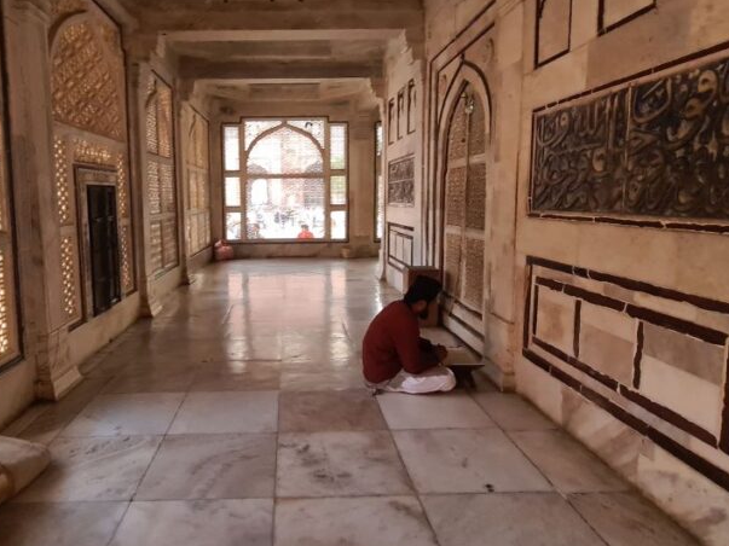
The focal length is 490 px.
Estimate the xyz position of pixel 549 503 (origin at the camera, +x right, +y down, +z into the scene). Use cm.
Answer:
(77, 99, 235)

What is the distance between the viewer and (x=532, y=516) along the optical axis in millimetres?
2251

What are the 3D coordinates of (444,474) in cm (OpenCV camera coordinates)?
(35, 97, 253)

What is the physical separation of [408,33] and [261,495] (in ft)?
16.8

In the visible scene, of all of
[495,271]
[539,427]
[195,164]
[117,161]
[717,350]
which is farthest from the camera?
[195,164]

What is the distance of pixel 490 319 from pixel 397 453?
1523 millimetres

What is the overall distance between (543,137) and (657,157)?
2.99 ft

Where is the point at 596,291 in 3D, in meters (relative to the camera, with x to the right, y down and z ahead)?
(1.13, 0.08, 2.71)

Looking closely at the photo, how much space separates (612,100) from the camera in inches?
101

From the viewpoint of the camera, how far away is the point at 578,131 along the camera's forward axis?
2.81 m

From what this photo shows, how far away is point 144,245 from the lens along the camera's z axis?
17.6 ft

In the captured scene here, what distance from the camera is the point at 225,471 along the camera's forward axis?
94.7 inches

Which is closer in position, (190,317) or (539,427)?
(539,427)

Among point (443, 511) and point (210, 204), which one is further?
point (210, 204)

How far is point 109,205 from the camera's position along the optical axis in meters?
4.46

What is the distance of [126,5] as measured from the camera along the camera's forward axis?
4.64 metres

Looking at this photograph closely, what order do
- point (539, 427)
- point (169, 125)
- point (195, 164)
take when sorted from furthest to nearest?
point (195, 164) > point (169, 125) > point (539, 427)

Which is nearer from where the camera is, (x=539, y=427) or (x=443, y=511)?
(x=443, y=511)

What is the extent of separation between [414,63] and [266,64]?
9.57 feet

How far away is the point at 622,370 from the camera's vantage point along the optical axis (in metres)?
2.56

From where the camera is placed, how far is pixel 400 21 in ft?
18.2

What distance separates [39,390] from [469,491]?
2772 mm

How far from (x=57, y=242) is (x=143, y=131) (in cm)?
249
